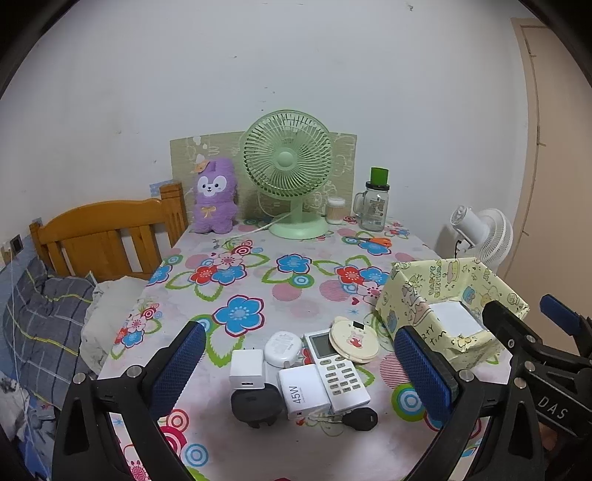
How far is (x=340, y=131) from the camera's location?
2.048 feet

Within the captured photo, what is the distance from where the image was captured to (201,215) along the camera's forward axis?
0.592 m

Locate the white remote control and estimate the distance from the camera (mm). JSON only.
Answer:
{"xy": [339, 374], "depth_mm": 236}

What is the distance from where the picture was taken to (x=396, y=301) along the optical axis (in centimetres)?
28.4

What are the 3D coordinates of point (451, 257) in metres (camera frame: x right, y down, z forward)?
(0.746, -0.007, 0.927)

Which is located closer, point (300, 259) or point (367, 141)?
point (300, 259)

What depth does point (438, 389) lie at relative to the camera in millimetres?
61

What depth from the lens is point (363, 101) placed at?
0.576 meters

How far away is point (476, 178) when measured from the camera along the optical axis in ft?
2.431

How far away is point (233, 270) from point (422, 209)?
0.738 meters

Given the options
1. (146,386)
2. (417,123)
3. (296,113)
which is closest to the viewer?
(146,386)

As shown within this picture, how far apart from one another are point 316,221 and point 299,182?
17.3 cm

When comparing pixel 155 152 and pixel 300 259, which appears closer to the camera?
pixel 300 259

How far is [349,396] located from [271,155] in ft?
1.498

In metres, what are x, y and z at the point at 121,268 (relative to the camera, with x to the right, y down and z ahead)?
(-0.704, 0.040, 0.706)

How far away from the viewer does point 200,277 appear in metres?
0.433

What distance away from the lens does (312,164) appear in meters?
0.464

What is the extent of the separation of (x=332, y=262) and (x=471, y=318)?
0.311 metres
